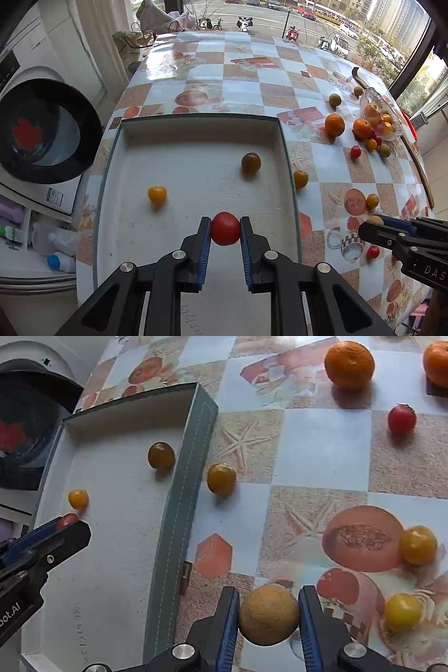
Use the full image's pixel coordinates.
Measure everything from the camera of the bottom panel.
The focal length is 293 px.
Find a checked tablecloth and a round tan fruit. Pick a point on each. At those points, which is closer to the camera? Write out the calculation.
Checked tablecloth: pixel (322, 455), depth ~ 19.5 cm
Round tan fruit: pixel (268, 615), depth ~ 10.8 cm
Depths: 10.8 < 19.5
Closer to the camera: round tan fruit
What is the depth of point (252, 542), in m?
0.20
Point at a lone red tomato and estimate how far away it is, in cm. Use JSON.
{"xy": [401, 419], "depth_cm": 16.6}
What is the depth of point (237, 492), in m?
0.21
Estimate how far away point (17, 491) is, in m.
0.69
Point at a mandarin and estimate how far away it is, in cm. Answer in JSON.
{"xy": [349, 364], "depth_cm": 17.4}
